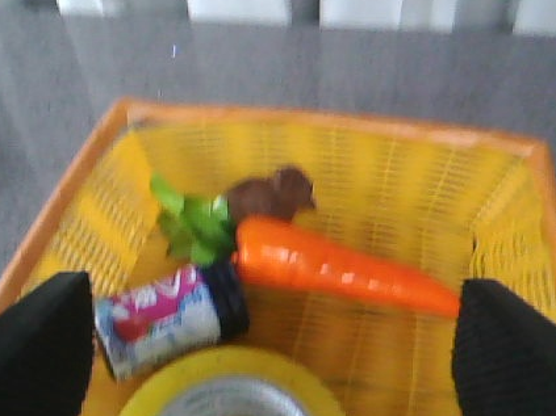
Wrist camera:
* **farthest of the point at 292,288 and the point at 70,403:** The point at 292,288.
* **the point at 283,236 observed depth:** 37.4 cm.
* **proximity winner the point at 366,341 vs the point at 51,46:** The point at 366,341.
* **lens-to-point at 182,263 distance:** 41.8 cm.
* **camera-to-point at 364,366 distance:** 37.9 cm.
